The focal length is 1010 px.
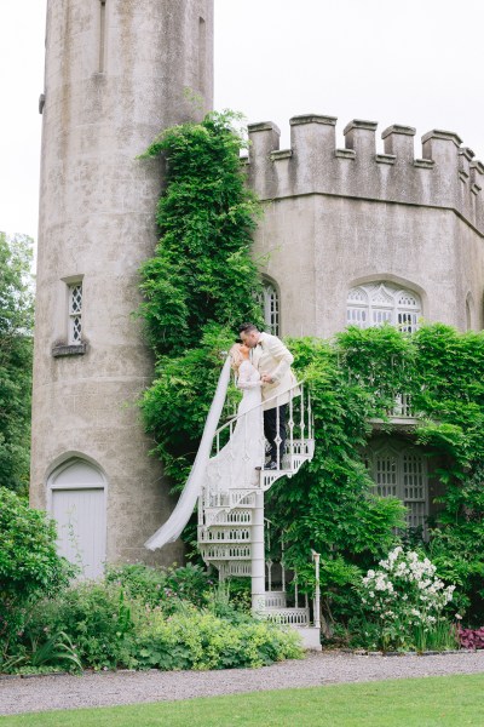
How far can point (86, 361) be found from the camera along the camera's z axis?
18.2 meters

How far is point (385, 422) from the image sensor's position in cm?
1670

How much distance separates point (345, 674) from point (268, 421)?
4.43 m

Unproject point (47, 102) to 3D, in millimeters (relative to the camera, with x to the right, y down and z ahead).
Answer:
(-3843, -5161, 20078)

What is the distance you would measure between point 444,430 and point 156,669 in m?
6.67

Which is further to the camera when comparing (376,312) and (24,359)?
(24,359)

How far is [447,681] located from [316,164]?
34.7 ft

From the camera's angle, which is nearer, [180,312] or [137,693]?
[137,693]

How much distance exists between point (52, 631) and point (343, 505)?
17.3ft

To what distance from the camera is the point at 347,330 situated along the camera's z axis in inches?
666

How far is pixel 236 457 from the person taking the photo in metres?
15.0

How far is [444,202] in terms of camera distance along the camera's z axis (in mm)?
19359

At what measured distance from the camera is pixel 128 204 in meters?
18.6

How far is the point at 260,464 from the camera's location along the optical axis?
1474 cm

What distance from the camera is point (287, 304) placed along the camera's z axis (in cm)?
1864

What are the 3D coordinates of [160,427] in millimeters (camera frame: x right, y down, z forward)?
(-1405, 1093, 17453)

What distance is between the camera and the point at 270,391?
15.2 meters

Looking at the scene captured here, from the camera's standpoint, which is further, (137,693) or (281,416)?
(281,416)

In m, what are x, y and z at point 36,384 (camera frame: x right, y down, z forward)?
(-3.84, 0.40, 19.00)

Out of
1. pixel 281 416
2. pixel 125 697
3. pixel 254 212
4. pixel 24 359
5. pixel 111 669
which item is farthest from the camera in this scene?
pixel 24 359

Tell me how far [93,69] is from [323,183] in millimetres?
4941

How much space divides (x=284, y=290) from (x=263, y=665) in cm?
787

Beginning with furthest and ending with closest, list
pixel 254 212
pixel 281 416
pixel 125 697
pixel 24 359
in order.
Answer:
1. pixel 24 359
2. pixel 254 212
3. pixel 281 416
4. pixel 125 697
